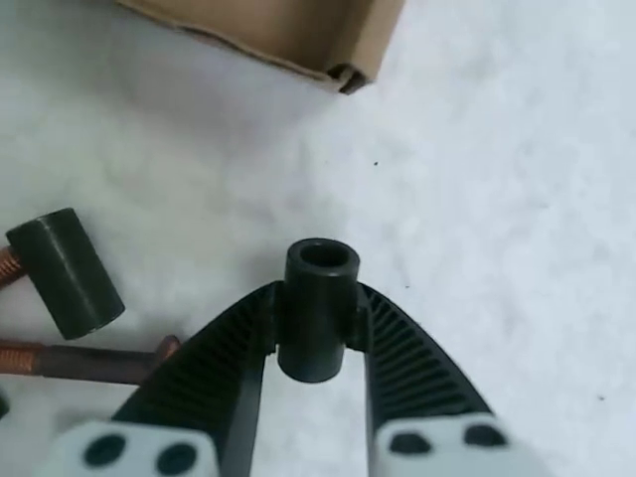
farther from viewpoint the black sleeve at [320, 271] vs the surface at [66, 397] ... the surface at [66, 397]
line length the black sleeve at [320, 271] to the surface at [146, 329] ... 6.6 cm
the surface at [225, 269] depth from viewpoint ... 13.6 cm
deeper object, the surface at [256, 360] vs the surface at [446, 162] ... the surface at [446, 162]
measured depth of the surface at [146, 329] ... 14.0 cm
